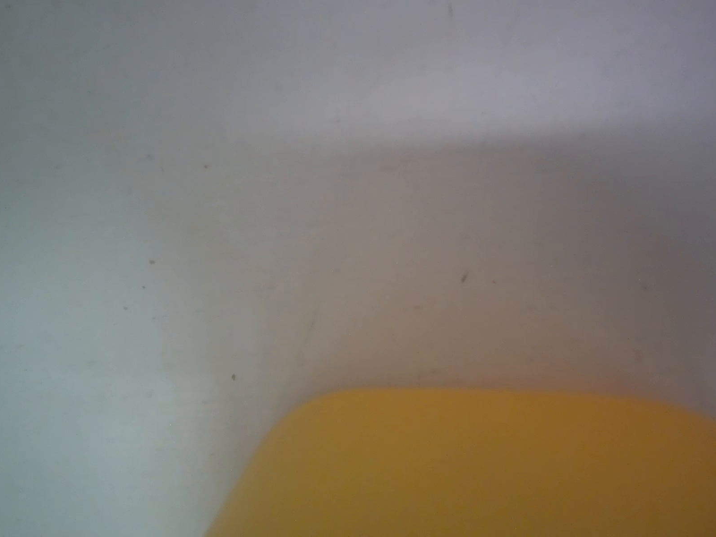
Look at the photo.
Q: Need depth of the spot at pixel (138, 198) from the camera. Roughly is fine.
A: 9 cm.
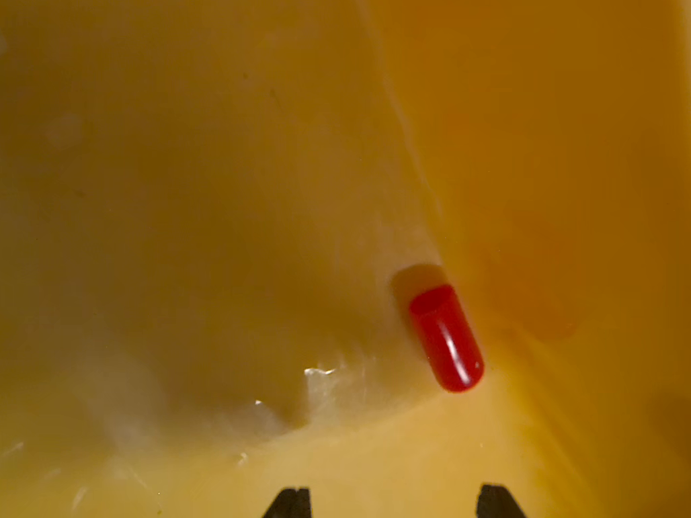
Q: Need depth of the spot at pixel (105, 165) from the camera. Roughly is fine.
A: 9 cm.
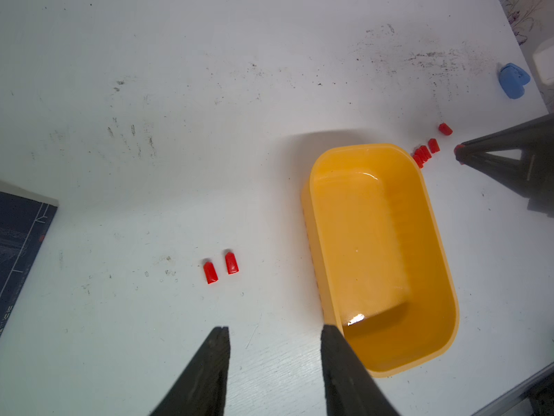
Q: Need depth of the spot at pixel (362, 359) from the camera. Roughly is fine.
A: 28 cm.
